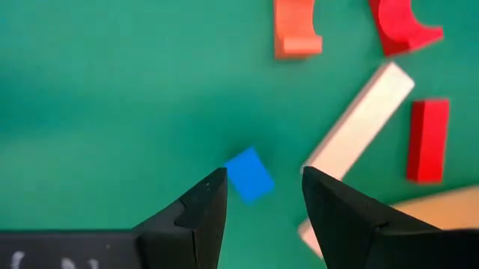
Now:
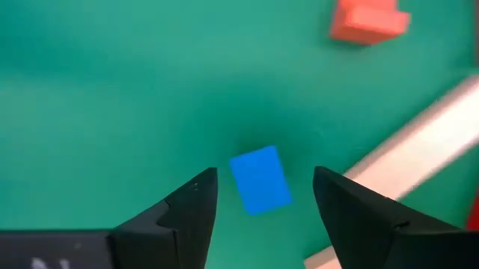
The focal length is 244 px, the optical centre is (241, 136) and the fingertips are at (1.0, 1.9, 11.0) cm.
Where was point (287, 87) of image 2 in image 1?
[252, 100]
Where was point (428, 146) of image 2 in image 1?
[362, 122]
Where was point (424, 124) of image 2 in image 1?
[356, 107]
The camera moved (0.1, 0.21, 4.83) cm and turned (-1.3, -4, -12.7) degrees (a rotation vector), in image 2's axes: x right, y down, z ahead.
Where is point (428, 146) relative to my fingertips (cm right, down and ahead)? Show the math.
Same point in image 1: (362, 122)
Lens distortion: small
Without the rotation = (362, 122) rotated by (1.3, 4, 12.7) degrees = (385, 146)
Parallax in x = 385 - 428 = -43 px
Pixels from centre = 385 - 241 = 144 px
Depth = (focal length * move right - pixels from centre * move ahead) / parallax = (244 * 0.1 - 144 * 4.83) / (-43) = (24.4 - 695.52) / (-43) = -671.12 / (-43) = 15.6 cm
Right of the camera = (x - centre x) * depth / focal length = (428 - 241) * 15.6 / 244 = 12.0 cm
Down from the camera = (y - centre y) * depth / focal length = (146 - 136) * 15.6 / 244 = 0.6 cm
Offset = (right, down, depth) - fingertips = (12.0, 0.6, 15.6) - (1.0, 1.9, 11.0) = (11.0, -1.3, 4.6) cm
Would closing now pinch that exact spot? no
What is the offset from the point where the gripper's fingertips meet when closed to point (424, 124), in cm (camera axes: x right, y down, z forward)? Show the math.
Same point in image 1: (356, 107)
Lens distortion: small
Without the rotation = (356, 107) rotated by (1.3, 4, 12.7) degrees = (382, 129)
Parallax in x = 382 - 424 = -42 px
Pixels from centre = 382 - 241 = 141 px
Depth = (focal length * move right - pixels from centre * move ahead) / parallax = (244 * 0.1 - 141 * 4.83) / (-42) = (24.4 - 681.03) / (-42) = -656.63 / (-42) = 15.6 cm
Right of the camera: about 11.9 cm
Down from the camera: about -0.8 cm
Offset = (right, down, depth) - fingertips = (11.9, -0.8, 15.6) - (1.0, 1.9, 11.0) = (10.9, -2.7, 4.6) cm
Would closing now pinch that exact spot? no
